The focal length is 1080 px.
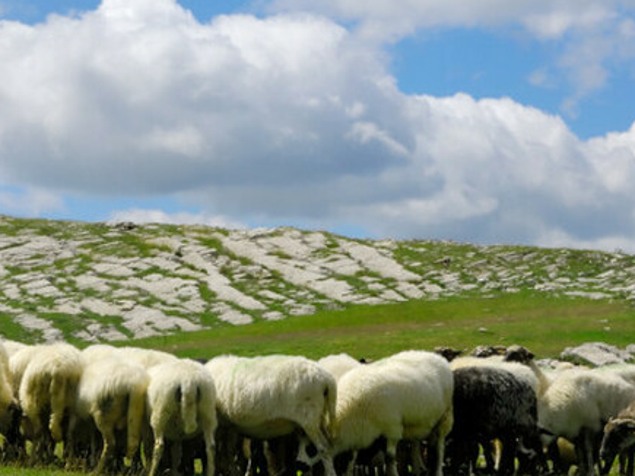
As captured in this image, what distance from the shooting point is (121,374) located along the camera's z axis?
2125cm

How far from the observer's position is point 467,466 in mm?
23065

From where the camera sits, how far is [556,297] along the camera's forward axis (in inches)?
3061

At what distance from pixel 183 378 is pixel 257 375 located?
145 cm

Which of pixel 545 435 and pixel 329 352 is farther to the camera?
pixel 329 352

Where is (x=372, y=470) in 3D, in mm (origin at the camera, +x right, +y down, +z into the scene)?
(1166, 4929, 22988)

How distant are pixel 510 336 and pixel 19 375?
1457 inches

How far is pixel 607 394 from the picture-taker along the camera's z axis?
2372 cm

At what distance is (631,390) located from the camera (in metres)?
24.2

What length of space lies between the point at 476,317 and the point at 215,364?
4900 centimetres

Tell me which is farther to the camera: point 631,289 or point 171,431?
point 631,289

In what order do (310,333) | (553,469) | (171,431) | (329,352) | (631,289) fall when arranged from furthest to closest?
(631,289), (310,333), (329,352), (553,469), (171,431)

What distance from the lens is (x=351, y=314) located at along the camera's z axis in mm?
75641

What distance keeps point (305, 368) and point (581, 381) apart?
6739 millimetres

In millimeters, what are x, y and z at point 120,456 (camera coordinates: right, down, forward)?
(-3950, 4375, 21521)

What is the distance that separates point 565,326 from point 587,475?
39.2 metres

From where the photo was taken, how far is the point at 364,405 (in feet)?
67.7

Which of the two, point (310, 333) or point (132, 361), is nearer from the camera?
point (132, 361)

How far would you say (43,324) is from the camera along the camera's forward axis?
69382mm

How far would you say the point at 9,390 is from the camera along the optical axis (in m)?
22.9

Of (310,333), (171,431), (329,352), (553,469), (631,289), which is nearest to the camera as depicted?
(171,431)

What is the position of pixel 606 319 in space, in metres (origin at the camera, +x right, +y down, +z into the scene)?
(17.01, 4.78, 64.59)

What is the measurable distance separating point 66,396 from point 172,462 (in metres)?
2.92
